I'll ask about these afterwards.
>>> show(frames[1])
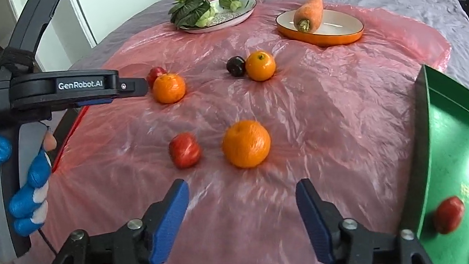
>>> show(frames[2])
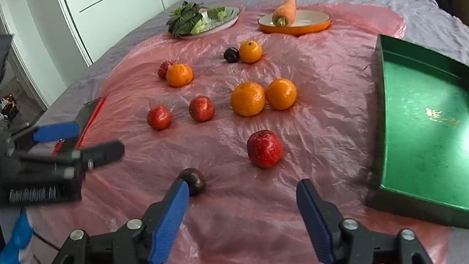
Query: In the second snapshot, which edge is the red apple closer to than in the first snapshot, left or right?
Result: Right
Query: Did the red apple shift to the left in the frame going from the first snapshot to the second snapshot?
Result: No
